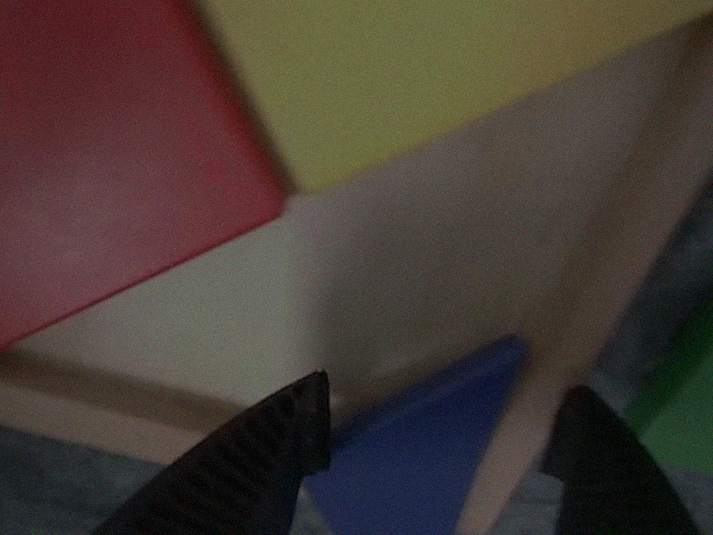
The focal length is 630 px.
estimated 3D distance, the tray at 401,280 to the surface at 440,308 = 0.9 cm.
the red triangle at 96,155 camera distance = 10.4 cm.
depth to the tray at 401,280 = 11.6 cm.
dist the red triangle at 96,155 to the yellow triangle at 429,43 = 5.6 cm.
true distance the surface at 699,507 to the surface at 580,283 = 6.9 cm.
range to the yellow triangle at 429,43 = 9.5 cm.
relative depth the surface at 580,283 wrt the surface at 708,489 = -2.6 cm.
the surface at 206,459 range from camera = 9.7 cm.
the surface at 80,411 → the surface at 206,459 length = 4.0 cm.
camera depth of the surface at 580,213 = 10.9 cm.
